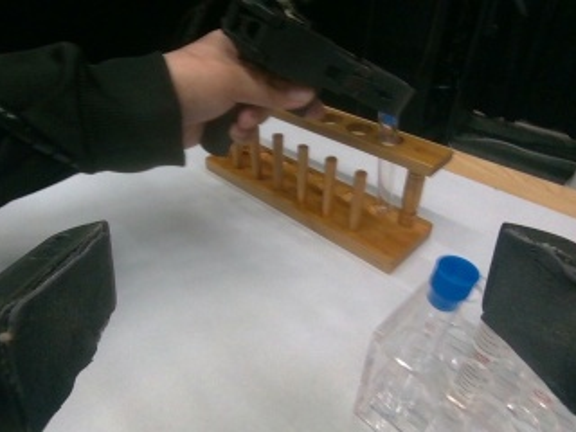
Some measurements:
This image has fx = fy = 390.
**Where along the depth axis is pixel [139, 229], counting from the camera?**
Roughly 35.6 cm from the viewpoint.

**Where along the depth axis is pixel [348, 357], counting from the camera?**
Roughly 25.8 cm from the viewpoint.

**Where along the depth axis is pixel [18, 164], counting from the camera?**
Roughly 21.1 cm from the viewpoint.

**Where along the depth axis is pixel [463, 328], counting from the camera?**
Roughly 19.4 cm from the viewpoint.

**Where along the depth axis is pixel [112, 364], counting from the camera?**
Roughly 24.4 cm from the viewpoint.

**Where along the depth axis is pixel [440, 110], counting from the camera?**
Roughly 168.7 cm from the viewpoint.

